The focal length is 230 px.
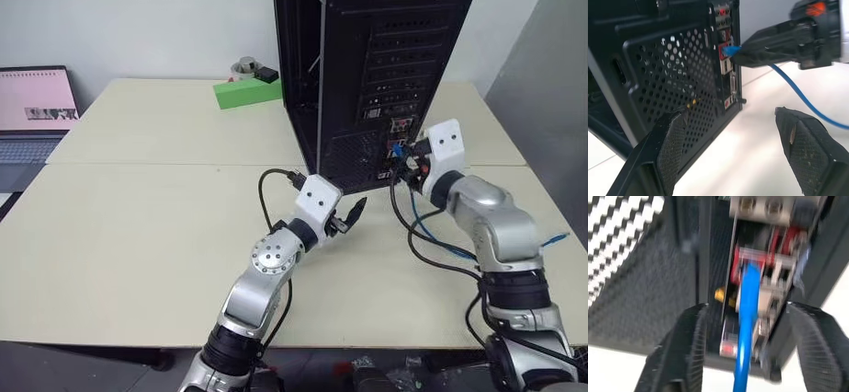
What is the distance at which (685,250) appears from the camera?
13.0 centimetres

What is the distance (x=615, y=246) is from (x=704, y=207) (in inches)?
2.37

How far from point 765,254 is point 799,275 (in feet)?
0.081

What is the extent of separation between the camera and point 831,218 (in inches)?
4.21

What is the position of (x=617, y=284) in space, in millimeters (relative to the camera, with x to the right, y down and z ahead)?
(-69, -6, 158)

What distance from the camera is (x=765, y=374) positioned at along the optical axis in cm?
18.7

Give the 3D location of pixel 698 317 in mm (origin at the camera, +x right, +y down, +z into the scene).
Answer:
(-7, 8, 81)

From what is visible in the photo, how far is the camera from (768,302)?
0.149 m

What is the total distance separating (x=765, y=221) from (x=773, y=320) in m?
0.075

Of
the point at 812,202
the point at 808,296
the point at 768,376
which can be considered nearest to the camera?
the point at 812,202

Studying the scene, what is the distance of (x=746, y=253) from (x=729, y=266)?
0.54 inches

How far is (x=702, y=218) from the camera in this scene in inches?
4.55

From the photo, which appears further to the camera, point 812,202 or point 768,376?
point 768,376

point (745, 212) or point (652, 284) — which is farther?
point (652, 284)

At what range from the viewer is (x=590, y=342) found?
0.215 m

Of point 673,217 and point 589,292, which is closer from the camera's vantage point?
point 673,217

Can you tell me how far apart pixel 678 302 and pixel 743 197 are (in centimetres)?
8.7

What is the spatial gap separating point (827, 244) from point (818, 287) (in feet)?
0.104

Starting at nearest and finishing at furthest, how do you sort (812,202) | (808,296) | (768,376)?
(812,202)
(808,296)
(768,376)

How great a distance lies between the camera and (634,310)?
0.579ft

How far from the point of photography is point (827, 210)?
0.343 ft

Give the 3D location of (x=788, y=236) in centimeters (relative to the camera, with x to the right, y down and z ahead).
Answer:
(3.7, -3.0, 11.7)

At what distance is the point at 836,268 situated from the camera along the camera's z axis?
12.7 centimetres
